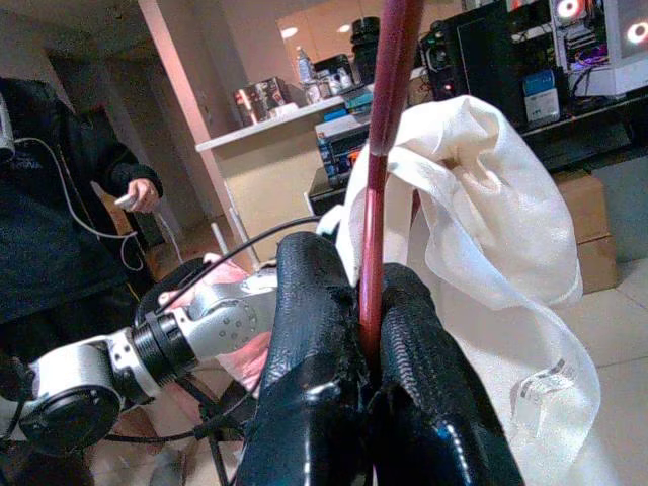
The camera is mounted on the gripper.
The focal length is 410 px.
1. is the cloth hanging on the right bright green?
no, it's white / cream
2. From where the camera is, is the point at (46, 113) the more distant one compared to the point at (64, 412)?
yes
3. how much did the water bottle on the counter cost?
can't tell from the photo
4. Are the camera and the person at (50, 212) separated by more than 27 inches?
yes
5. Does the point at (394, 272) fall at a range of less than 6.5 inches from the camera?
yes
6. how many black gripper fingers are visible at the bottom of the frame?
two
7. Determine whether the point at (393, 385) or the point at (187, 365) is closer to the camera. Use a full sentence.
Of the point at (393, 385) and the point at (187, 365), nearest the camera position is the point at (393, 385).
